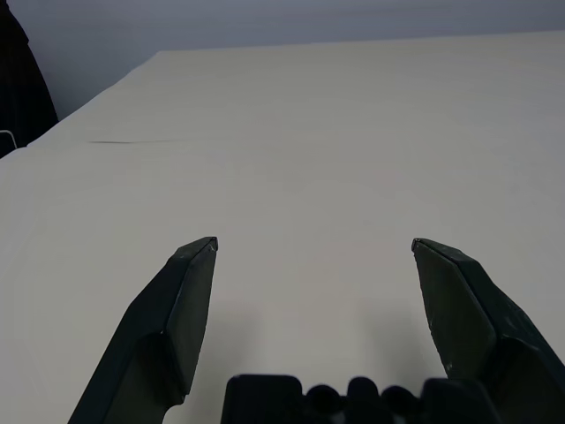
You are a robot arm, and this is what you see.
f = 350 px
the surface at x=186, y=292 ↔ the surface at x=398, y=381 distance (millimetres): 96
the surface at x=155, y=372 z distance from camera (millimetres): 77
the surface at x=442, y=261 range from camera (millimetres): 98
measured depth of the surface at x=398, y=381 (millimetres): 137
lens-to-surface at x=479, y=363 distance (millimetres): 76
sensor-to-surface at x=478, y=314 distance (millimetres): 79
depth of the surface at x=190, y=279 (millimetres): 92
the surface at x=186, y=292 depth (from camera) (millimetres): 89
